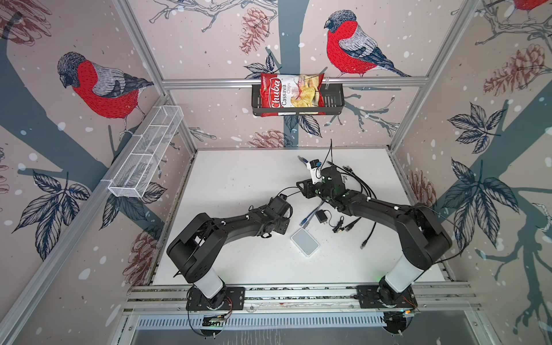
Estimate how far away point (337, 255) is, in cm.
85.6
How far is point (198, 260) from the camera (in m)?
0.446
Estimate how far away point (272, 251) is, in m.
0.855
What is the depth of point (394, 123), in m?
1.175
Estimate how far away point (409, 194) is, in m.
1.089
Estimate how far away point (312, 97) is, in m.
0.904
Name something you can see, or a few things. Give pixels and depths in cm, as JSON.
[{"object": "aluminium base rail", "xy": [461, 296], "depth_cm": 75.8}, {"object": "red cassava chips bag", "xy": [277, 90], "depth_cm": 90.7}, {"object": "black cable gold green plug", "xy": [345, 168], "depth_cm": 114.2}]
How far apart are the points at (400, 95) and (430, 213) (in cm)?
75.5
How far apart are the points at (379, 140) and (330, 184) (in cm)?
71.6
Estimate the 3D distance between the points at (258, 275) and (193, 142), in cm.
84.2
